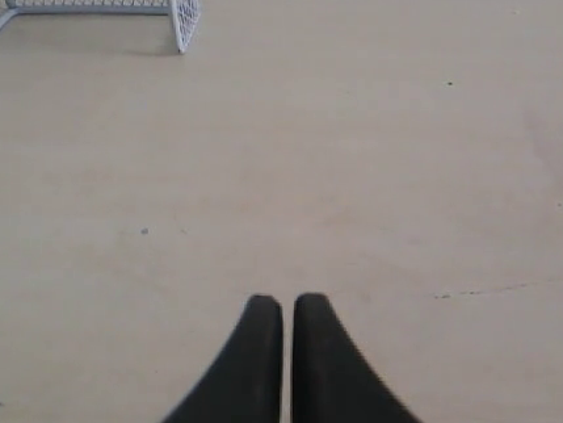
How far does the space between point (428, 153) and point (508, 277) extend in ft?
0.395

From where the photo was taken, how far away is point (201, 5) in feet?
2.179

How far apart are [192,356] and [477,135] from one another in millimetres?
257

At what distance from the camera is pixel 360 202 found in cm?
40.6

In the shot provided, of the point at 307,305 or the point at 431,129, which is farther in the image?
the point at 431,129

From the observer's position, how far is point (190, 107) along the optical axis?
50.8 centimetres

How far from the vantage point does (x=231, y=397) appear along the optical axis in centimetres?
8.3

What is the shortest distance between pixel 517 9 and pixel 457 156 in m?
0.260

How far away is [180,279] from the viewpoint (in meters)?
0.365

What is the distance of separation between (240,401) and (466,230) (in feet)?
1.054

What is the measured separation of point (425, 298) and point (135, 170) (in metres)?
0.217

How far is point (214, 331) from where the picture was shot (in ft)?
1.101

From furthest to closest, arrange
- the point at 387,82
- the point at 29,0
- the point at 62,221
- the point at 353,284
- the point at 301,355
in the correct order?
the point at 29,0 > the point at 387,82 > the point at 62,221 > the point at 353,284 > the point at 301,355

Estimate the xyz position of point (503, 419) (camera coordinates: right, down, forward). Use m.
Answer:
(0.097, 0.090, 0.290)

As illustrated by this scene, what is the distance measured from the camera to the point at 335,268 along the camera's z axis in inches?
14.34

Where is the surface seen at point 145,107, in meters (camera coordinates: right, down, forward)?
(-0.108, -0.083, 0.511)

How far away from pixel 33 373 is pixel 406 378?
179mm

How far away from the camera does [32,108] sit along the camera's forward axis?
0.518m

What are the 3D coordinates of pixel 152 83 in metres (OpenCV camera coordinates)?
(-0.108, -0.108, 0.541)

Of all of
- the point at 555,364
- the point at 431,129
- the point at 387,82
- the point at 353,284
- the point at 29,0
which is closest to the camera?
the point at 555,364

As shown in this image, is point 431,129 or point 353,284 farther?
point 431,129

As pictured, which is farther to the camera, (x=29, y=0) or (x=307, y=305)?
(x=29, y=0)

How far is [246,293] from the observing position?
35.5 centimetres
